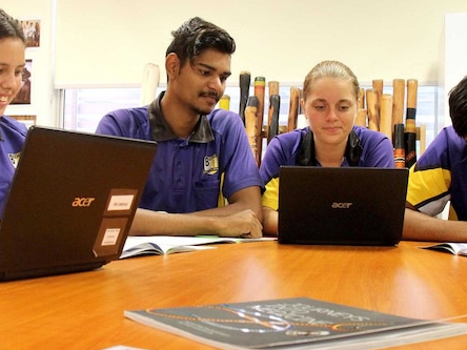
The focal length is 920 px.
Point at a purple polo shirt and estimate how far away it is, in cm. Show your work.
Location: (187, 157)
Endpoints: (97, 125), (259, 184)
Span in the image = √((259 − 97)² + (184 − 125)²) = 172 px
True span ≈ 46.0 cm
Depth = focal length × true span ÷ span in the image = 920 × 46.0 ÷ 172 = 246.0 cm
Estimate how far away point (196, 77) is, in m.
2.39
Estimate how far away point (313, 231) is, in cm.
197.6
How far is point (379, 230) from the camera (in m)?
1.98
